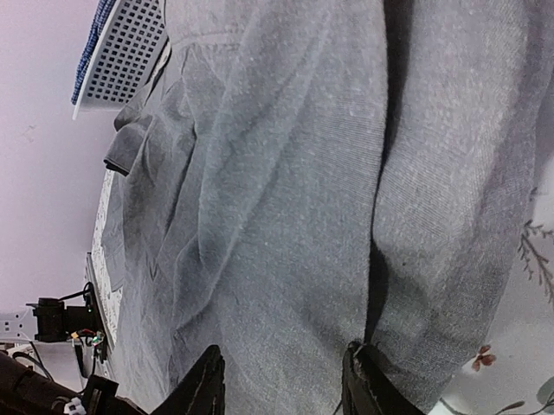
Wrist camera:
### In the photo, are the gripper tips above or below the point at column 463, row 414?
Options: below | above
above

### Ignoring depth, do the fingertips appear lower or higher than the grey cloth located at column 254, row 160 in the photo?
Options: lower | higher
lower

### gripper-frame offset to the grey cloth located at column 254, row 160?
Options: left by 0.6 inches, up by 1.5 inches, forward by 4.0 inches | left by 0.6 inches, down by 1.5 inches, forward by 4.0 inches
left by 0.6 inches, up by 1.5 inches, forward by 4.0 inches

